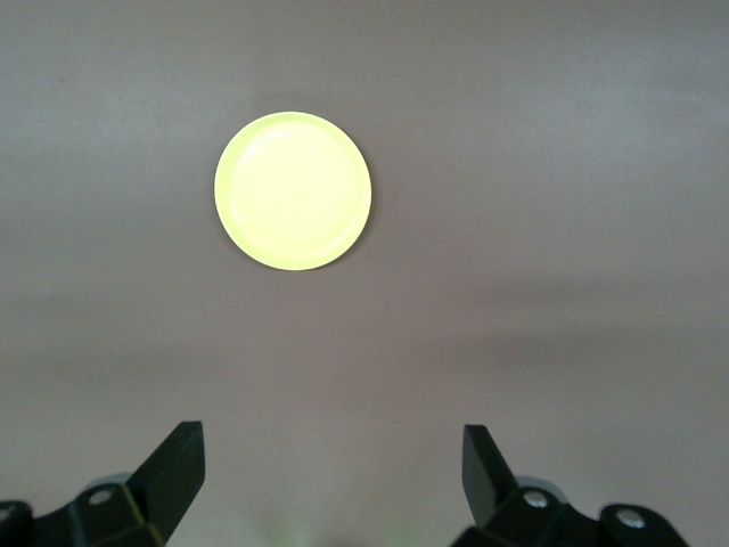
Would the yellow plate at (292, 177) go between two walls 50 centimetres apart?
Answer: yes
How much distance separates the camera from the yellow plate at (292, 177)?
Answer: The range from the camera to the yellow plate at (292, 177) is 53.2 centimetres.
